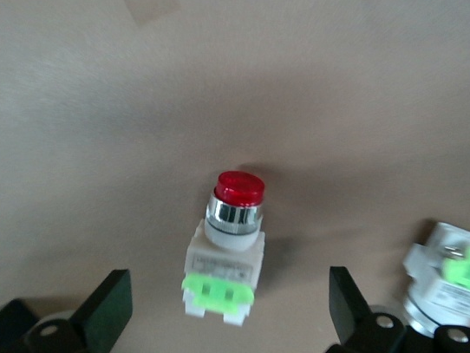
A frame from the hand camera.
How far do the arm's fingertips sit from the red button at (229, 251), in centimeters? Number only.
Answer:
1.2
